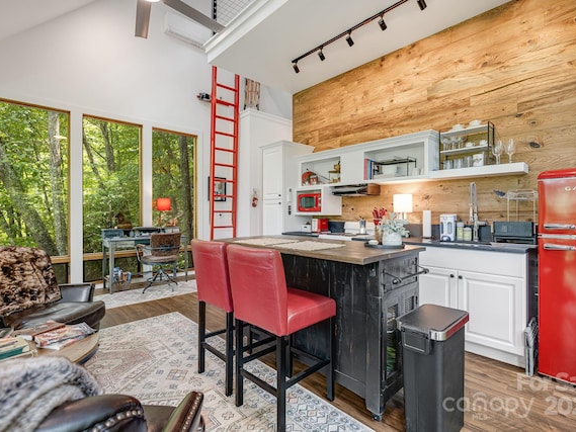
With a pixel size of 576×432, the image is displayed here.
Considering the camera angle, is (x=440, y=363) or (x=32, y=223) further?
(x=32, y=223)

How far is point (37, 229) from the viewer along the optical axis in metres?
4.51

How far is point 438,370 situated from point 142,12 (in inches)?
146

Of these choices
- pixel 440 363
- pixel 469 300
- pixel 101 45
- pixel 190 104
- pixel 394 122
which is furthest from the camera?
pixel 190 104

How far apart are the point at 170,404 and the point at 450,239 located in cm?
276

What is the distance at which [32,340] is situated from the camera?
1678mm

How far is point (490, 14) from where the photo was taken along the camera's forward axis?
3101 millimetres

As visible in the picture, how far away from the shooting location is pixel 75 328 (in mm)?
1859

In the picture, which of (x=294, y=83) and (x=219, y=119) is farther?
(x=219, y=119)

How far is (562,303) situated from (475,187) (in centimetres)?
137

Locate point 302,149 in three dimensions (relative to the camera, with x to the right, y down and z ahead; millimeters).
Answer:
(237, -1089, 5057)

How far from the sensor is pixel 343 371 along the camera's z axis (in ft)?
6.56

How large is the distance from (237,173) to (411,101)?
349 centimetres

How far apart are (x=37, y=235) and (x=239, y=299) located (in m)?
4.17

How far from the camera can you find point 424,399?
1538 mm

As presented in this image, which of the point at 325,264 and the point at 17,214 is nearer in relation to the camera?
the point at 325,264

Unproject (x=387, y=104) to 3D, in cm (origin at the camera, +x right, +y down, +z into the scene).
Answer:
(130, -146, 402)

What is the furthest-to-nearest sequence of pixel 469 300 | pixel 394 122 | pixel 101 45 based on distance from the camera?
pixel 101 45 → pixel 394 122 → pixel 469 300

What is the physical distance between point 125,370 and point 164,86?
4769mm

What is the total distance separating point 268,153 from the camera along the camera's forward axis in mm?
5149

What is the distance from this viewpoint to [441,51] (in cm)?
347

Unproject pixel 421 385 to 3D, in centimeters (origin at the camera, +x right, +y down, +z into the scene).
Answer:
(68, 86, 155)

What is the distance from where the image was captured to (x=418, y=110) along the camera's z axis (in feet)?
12.1
